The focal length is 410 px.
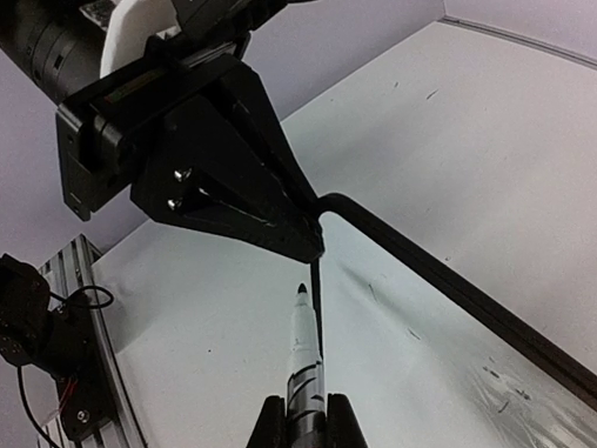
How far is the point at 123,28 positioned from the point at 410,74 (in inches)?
20.32

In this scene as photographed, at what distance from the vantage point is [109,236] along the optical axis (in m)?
0.561

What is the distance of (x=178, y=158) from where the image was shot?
5.73 inches

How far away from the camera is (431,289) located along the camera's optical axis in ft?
0.368

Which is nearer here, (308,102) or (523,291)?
(523,291)

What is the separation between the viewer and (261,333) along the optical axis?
0.372m

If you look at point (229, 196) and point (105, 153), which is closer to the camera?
point (105, 153)

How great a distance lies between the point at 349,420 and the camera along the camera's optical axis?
8.4 centimetres

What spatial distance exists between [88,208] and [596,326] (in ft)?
1.150

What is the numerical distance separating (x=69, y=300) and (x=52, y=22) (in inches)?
16.39

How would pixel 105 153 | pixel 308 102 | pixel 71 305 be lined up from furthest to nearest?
pixel 308 102 > pixel 71 305 > pixel 105 153

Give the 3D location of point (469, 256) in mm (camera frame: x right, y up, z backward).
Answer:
(154, -31, -343)

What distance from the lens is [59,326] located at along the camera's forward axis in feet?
1.220

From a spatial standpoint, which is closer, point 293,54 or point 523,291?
point 523,291

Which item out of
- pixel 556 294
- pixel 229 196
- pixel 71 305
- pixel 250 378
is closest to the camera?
pixel 229 196

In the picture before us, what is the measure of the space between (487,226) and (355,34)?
15.88 inches

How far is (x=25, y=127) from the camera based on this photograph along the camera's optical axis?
0.418 m

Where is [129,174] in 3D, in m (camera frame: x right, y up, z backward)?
(-0.070, 0.020, -0.158)

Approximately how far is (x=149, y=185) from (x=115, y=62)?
54 mm

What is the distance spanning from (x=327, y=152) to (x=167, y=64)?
375 mm

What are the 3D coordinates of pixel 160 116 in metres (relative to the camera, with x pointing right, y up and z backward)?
(-0.048, 0.037, -0.133)

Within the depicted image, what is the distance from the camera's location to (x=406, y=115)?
0.499 metres

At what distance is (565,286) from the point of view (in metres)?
0.288
